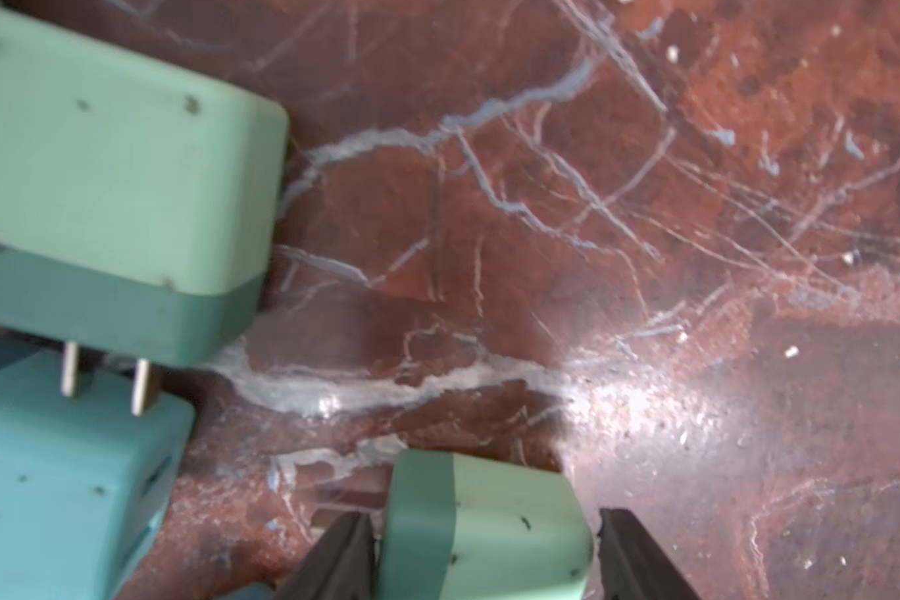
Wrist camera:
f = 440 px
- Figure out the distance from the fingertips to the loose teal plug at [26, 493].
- around 0.085 m
